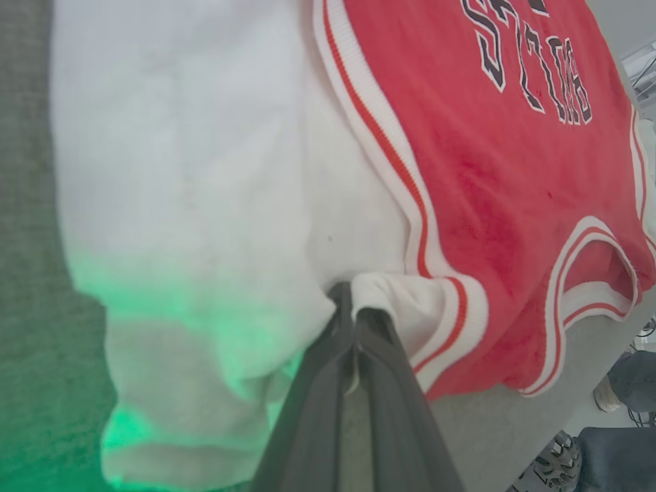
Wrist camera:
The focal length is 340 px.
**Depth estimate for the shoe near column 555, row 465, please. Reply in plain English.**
The shoe near column 555, row 465 sits about 47.0 centimetres away.

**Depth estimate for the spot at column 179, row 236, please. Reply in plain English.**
That's 8.0 centimetres.

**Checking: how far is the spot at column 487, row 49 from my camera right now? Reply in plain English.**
Maybe 15.8 centimetres.

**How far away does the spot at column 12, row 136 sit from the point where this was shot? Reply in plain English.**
I'd say 6.8 centimetres.

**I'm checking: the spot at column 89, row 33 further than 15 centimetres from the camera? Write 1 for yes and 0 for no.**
0

